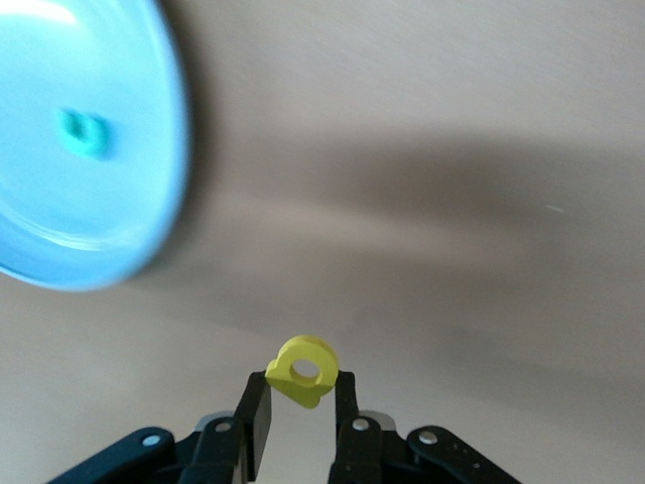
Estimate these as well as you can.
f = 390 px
farther from camera (the spot at pixel (16, 399) vs the spot at pixel (311, 119)): the spot at pixel (16, 399)
depth of the spot at pixel (205, 331): 23.3 cm
the spot at pixel (150, 143) z-depth: 18.6 cm
larger camera distance the spot at pixel (114, 243) or the spot at pixel (30, 437): the spot at pixel (30, 437)
range the spot at pixel (205, 331) to the spot at pixel (311, 119): 13.9 cm
